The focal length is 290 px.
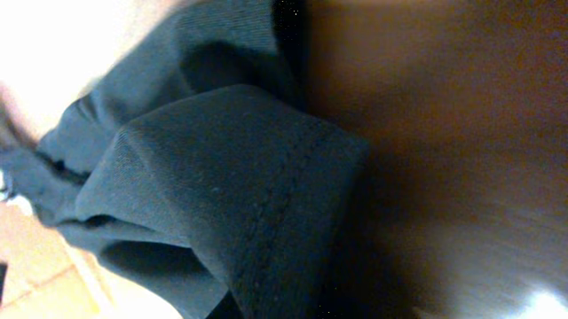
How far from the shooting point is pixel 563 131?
0.041 metres

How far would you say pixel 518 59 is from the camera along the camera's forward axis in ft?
0.135

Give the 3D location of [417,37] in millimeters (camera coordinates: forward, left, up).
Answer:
(48, -23, 20)

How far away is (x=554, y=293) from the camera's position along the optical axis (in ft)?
0.167

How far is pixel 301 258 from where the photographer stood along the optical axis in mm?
67

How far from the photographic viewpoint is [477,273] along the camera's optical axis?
58 millimetres

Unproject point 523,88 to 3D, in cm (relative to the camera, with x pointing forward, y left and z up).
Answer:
(4.2, -3.5, 1.0)

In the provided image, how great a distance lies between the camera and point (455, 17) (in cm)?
4.4

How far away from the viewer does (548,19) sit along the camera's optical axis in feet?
0.126

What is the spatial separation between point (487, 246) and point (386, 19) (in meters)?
0.047

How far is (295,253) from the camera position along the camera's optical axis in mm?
67

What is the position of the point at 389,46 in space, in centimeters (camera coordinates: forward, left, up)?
(5.2, -2.0, 2.0)

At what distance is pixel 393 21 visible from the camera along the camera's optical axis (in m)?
0.050

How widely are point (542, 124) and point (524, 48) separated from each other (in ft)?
0.038
